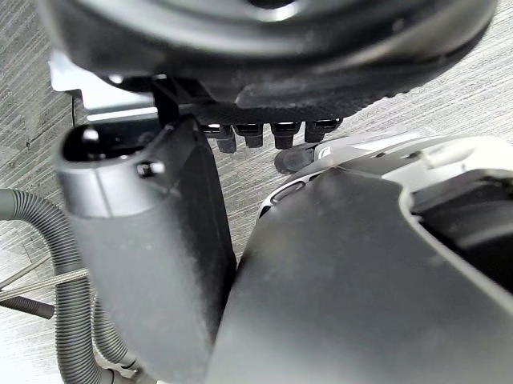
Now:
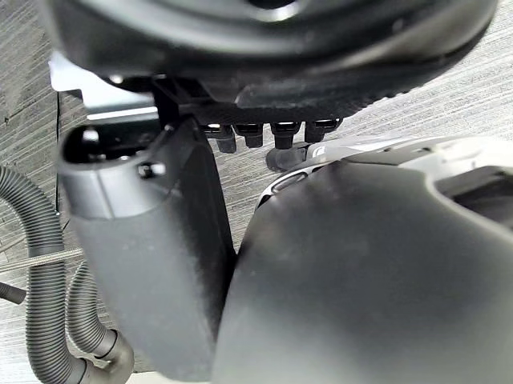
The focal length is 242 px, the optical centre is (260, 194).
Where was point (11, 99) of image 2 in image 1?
[31, 125]
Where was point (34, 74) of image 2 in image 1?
[50, 99]
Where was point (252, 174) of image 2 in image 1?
[261, 179]
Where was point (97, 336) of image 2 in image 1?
[122, 347]
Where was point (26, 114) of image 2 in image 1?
[45, 137]
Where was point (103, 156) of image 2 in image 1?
on the gripper
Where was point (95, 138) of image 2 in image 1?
on the gripper
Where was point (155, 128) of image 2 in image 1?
on the gripper
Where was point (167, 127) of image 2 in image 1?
on the gripper
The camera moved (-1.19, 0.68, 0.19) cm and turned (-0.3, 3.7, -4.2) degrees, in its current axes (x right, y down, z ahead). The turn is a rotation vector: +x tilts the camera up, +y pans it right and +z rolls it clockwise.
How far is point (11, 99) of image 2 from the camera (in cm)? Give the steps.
Same point in image 1: (31, 125)
Lens distortion: small
Without the rotation = (31, 125) rotated by (0.3, -3.7, 4.2) degrees = (5, 101)
Parallax in x = 5 − 11 = -6 px, too small to triangulate
Estimated depth ≈ 79.9 cm
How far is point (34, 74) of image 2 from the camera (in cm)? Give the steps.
Same point in image 1: (50, 99)
Lens distortion: small
Without the rotation = (50, 99) rotated by (0.3, -3.7, 4.2) degrees = (29, 75)
Parallax in x = 29 − 34 = -5 px, too small to triangulate
Estimated depth ≈ 76.6 cm
